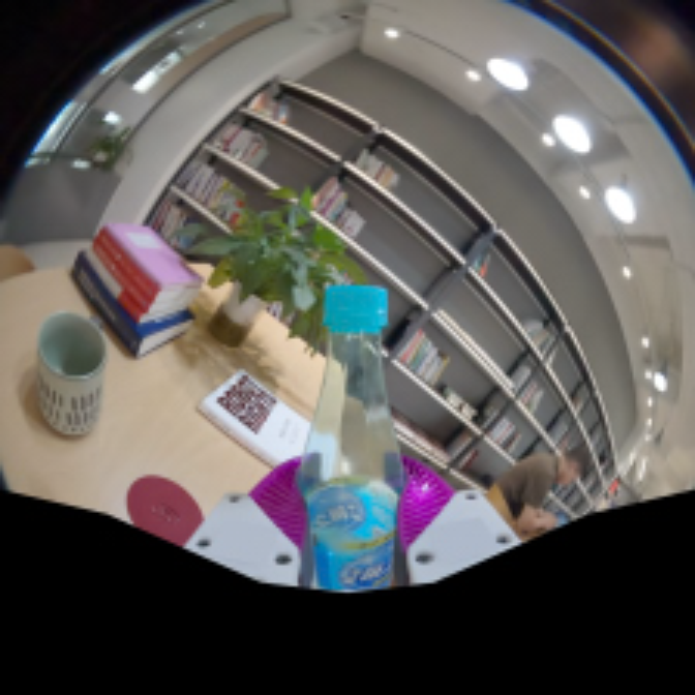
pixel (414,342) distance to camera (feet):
6.1
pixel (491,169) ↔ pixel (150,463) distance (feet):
8.9
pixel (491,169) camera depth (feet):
5.7
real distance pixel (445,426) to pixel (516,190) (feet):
7.5
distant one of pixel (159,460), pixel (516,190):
pixel (516,190)
